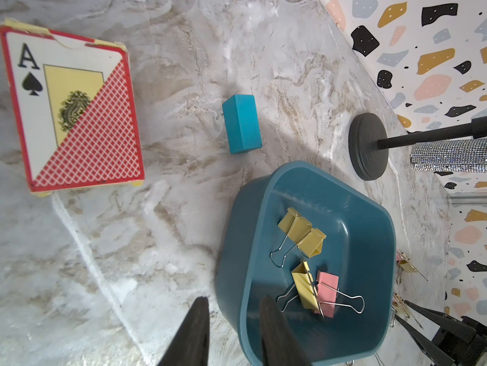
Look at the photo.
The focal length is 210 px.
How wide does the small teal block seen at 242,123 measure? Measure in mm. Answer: 34 mm
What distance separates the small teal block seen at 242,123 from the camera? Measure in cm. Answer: Approximately 19.9 cm.
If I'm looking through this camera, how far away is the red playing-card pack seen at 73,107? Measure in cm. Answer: It's about 13.3 cm away.
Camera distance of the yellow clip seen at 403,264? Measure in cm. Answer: Somewhere near 43.0 cm.
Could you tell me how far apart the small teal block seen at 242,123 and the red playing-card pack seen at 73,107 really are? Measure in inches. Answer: I'd say 5.1 in.
